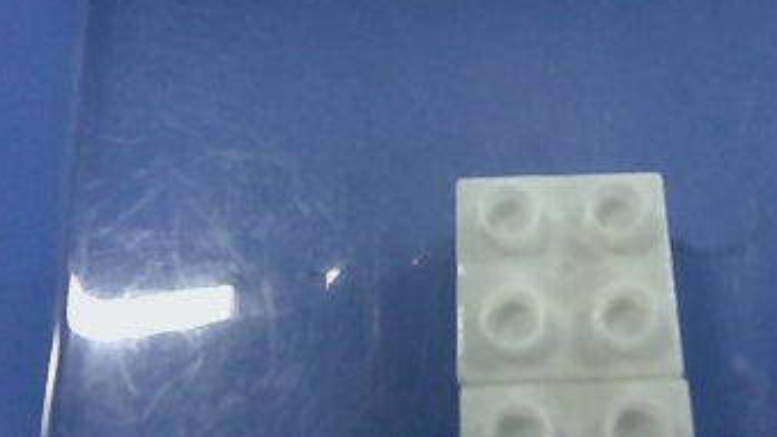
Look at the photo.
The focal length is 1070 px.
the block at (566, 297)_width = 0.031 m
